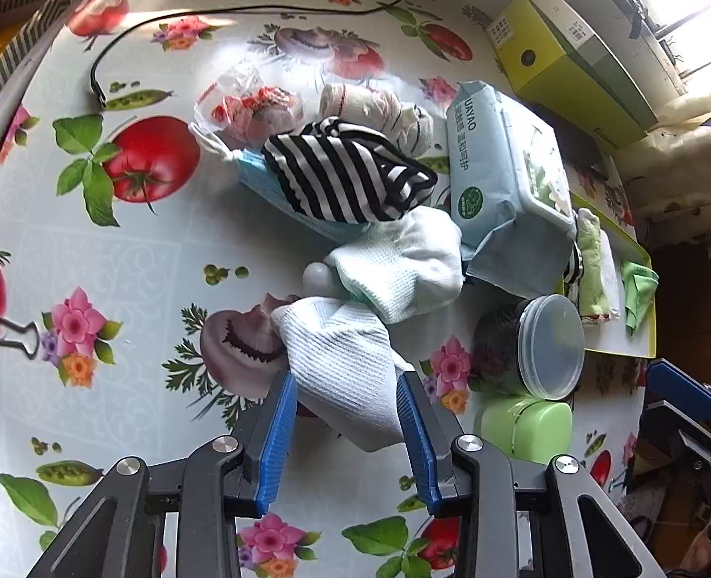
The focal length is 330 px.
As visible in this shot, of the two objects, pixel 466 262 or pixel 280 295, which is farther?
pixel 466 262

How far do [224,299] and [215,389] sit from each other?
0.05 metres

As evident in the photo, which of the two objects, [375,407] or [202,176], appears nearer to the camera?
[375,407]

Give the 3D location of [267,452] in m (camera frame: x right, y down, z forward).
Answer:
(-0.022, 0.042, 0.075)

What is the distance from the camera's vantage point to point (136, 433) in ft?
0.48

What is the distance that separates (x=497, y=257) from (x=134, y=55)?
12.72 inches

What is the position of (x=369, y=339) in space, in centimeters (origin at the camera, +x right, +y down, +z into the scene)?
(0.7, 2.4, 15.9)

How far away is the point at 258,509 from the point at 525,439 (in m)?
0.18

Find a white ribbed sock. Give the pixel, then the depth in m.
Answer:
[340, 360], 0.151 m

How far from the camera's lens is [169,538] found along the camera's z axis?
137 millimetres

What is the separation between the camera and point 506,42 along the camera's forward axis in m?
0.32

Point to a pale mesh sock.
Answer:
(401, 263)

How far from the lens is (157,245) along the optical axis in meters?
0.17

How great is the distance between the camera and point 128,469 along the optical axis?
2.33 inches

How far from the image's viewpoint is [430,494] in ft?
0.22

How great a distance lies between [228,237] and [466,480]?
6.81 inches

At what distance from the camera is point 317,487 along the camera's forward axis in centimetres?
17.7

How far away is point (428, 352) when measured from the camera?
8.64 inches

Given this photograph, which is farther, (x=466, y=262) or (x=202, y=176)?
(x=466, y=262)
